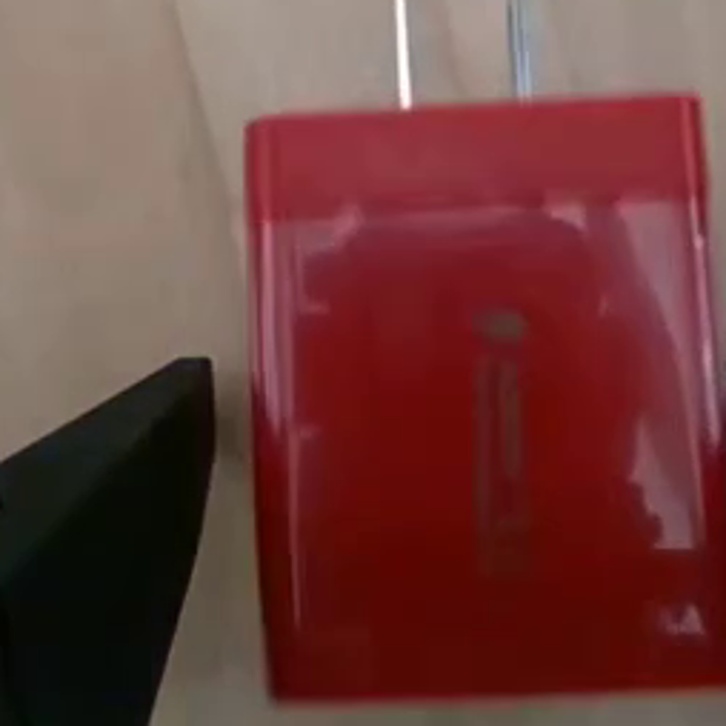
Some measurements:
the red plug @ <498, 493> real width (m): 0.043
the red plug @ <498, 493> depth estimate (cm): 8.3
